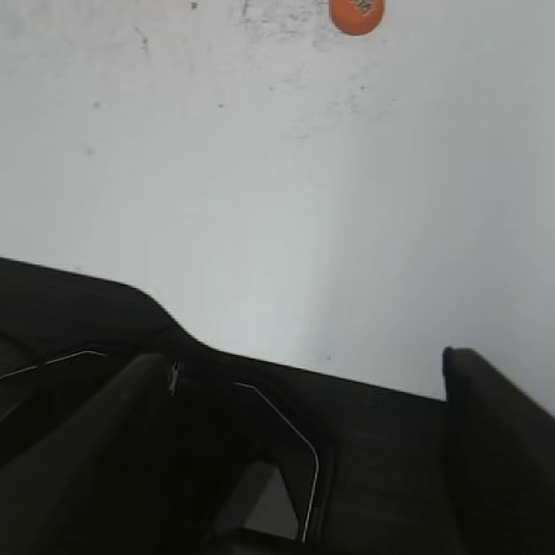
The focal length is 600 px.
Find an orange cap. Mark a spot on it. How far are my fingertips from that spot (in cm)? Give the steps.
Where the fingertips would meet: pixel (305, 400), depth: about 12.1 cm
Orange cap: pixel (356, 17), depth: about 31.5 cm
Ahead = object depth - fingertip depth = 31.5 - 12.1 = 19.4 cm
Right of the fingertips: about 2.4 cm
Down from the fingertips: about -15.8 cm
Straight-line distance = sqrt(ahead^2 + right^2 + down^2) = sqrt(19.4^2 + 2.4^2 + (-15.8)^2) = 25.1 cm
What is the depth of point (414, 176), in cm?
31.7
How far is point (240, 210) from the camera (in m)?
0.323
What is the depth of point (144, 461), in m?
0.103
